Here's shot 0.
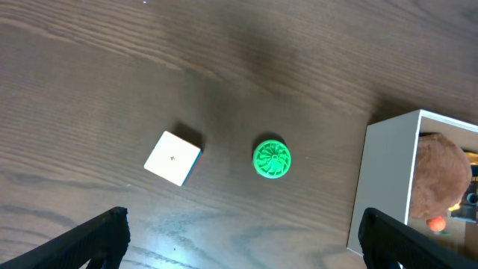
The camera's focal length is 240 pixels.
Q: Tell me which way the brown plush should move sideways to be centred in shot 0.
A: Left
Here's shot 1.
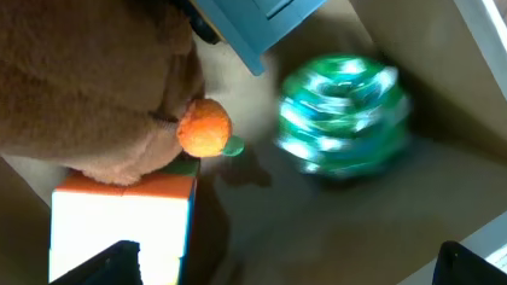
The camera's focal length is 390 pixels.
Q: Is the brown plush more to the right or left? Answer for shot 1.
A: Left
